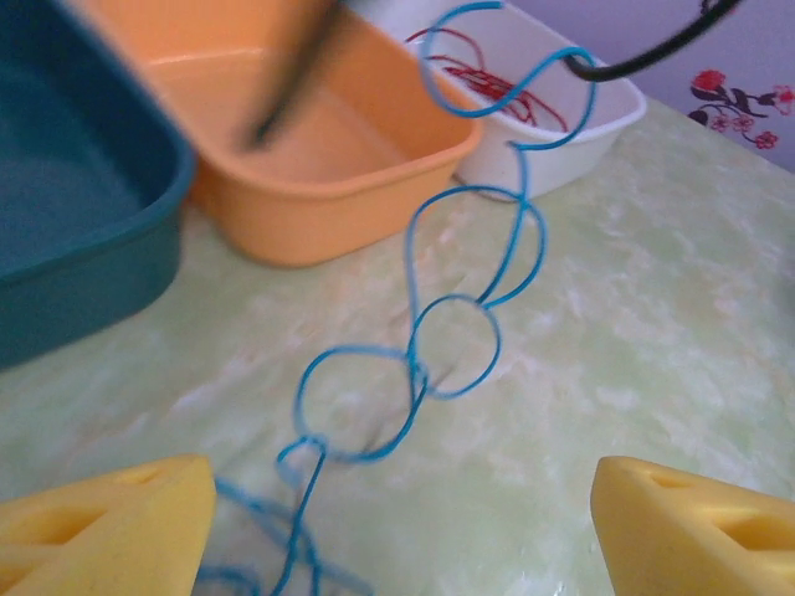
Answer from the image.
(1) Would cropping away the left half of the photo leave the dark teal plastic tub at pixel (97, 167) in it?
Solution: No
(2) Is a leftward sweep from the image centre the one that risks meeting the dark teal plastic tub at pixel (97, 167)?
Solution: Yes
